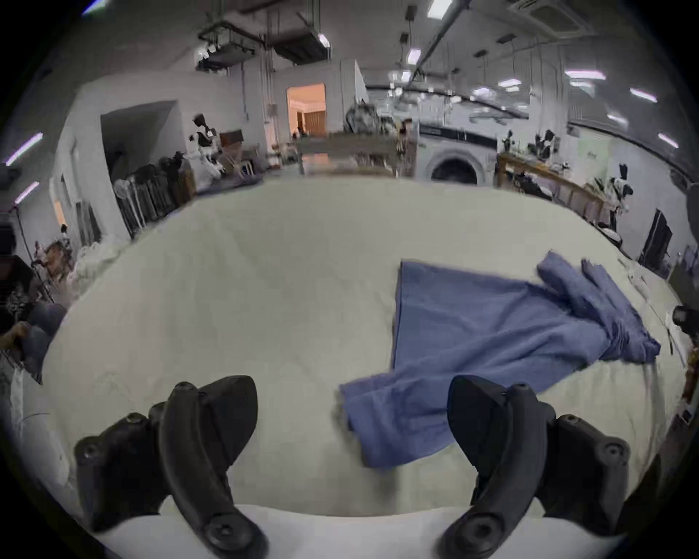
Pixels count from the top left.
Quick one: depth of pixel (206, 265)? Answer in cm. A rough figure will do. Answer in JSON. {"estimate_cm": 32}
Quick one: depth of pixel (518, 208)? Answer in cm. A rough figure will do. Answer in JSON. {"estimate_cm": 58}
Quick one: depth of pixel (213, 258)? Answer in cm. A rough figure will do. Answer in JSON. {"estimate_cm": 34}
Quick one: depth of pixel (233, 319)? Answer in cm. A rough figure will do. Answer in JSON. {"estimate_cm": 24}
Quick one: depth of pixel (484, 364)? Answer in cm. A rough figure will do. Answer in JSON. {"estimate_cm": 18}
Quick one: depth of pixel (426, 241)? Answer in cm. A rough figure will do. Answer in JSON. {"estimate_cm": 37}
